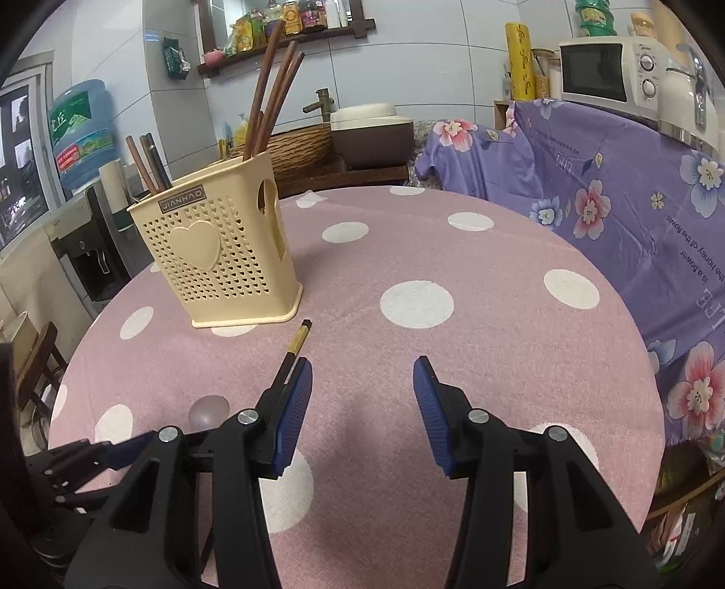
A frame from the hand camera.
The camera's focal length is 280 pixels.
What's the length of the vector from the surface at (485, 337) to the surface at (334, 94) in cm? Just the number. -> 116.0
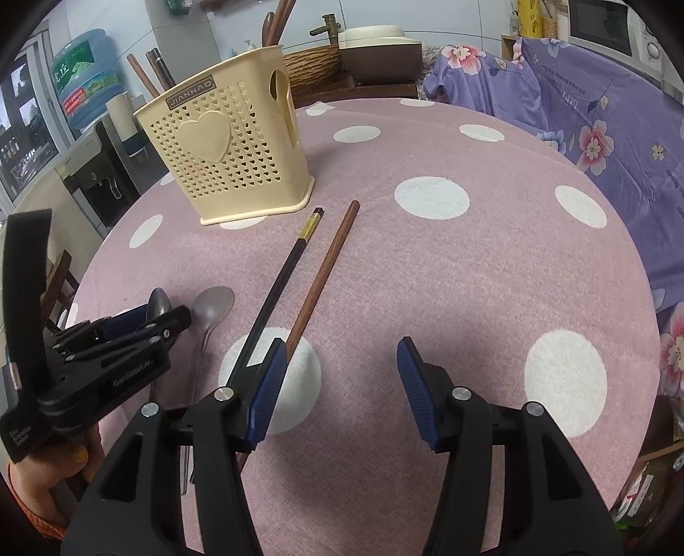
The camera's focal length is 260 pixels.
What's the length of the vector from the surface at (367, 264) to the surface at (325, 478) in cm? Just the number. -> 14.2
